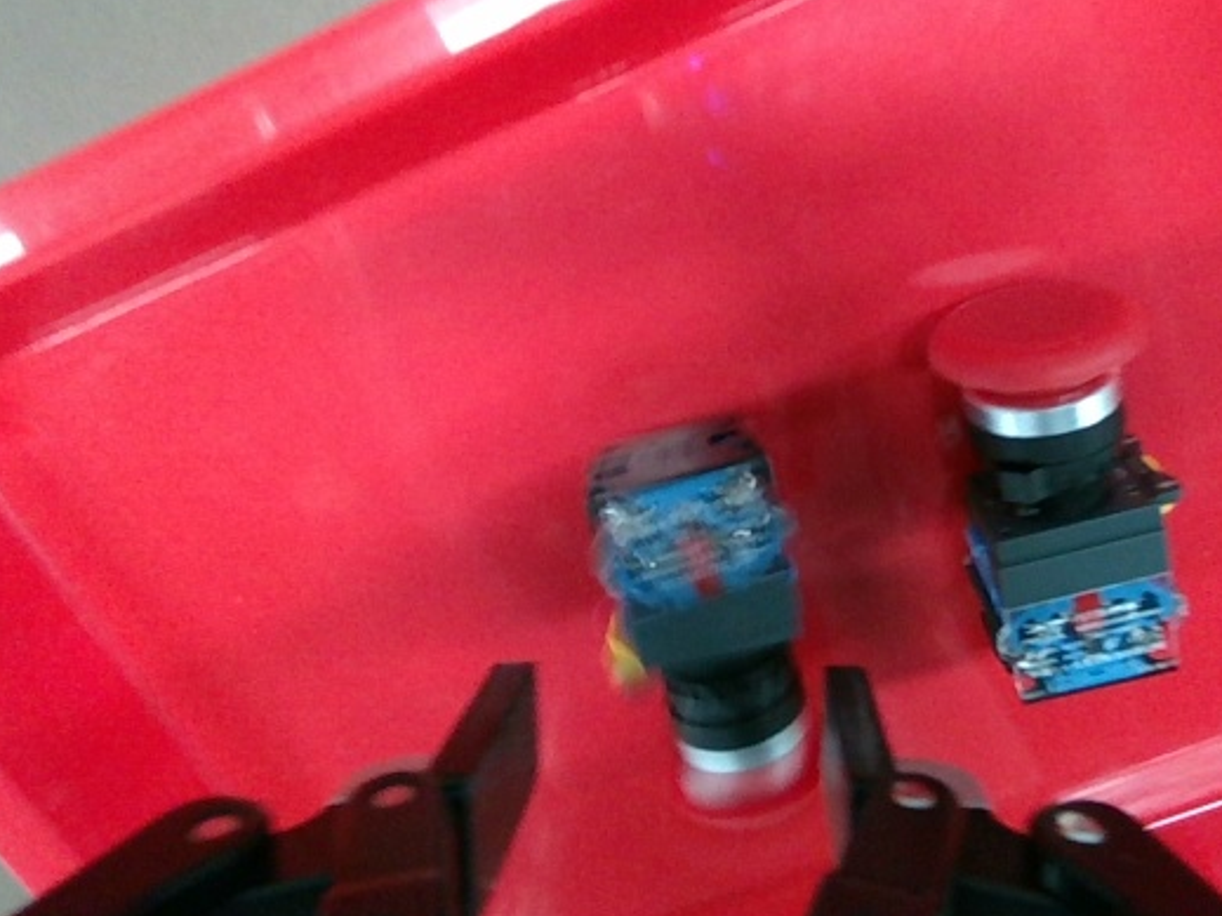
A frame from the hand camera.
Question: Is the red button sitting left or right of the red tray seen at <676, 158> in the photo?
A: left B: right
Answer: B: right

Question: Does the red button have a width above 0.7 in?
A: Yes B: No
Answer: A: Yes

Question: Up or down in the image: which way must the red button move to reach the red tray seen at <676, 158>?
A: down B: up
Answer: B: up

